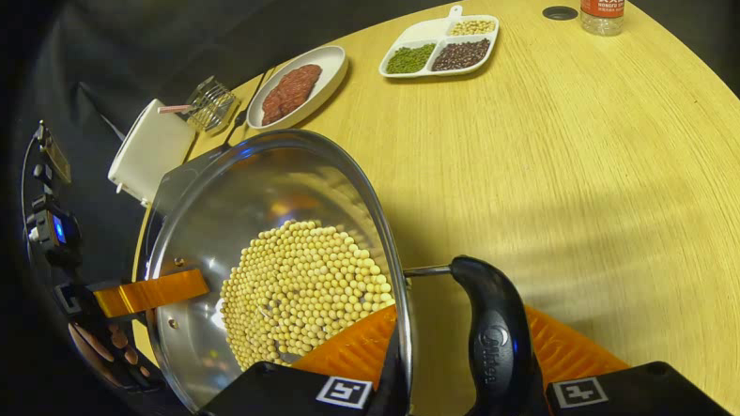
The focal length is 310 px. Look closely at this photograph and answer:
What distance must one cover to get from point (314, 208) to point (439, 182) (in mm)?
113

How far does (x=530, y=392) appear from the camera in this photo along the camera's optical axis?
0.207ft

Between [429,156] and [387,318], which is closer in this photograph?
[387,318]

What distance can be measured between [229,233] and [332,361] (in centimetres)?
20.1

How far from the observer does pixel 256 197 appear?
24.1 cm

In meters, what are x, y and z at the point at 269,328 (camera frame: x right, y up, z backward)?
(-0.085, -0.105, -0.211)

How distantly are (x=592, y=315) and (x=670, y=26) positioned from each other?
2.245 ft

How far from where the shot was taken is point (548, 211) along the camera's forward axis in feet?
0.644

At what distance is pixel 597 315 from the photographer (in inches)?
5.74

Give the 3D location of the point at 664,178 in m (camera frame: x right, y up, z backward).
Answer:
(0.224, 0.020, -0.149)

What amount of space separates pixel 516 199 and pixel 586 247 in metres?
0.071

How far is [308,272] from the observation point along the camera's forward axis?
0.705 ft

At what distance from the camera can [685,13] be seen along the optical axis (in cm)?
21.3

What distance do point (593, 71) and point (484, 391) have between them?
0.340 m

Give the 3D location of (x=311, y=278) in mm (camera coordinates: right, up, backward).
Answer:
(-45, -57, -212)

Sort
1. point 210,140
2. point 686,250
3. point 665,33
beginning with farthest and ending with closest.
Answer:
point 210,140 > point 665,33 > point 686,250

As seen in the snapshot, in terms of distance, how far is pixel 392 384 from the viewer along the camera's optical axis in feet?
0.259

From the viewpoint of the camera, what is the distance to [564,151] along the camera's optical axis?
208 millimetres

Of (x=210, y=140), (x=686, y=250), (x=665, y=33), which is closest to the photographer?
(x=686, y=250)

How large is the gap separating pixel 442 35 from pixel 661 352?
471 mm

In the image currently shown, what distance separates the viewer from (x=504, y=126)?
251 mm

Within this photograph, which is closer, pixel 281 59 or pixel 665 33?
pixel 665 33

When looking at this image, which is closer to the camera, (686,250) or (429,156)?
(686,250)
